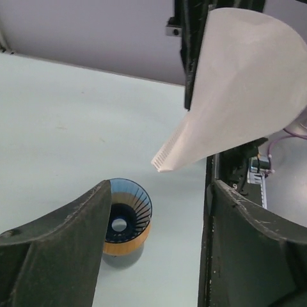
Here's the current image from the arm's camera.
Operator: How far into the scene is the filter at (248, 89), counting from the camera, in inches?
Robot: around 5.6 in
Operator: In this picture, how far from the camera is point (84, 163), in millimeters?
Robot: around 611 mm
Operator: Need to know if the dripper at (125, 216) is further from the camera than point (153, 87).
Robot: nope
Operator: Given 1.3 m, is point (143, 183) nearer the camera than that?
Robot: yep
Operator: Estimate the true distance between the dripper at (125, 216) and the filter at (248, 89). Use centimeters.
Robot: around 32.4 cm
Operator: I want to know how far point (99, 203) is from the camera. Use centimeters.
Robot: around 12.1 cm
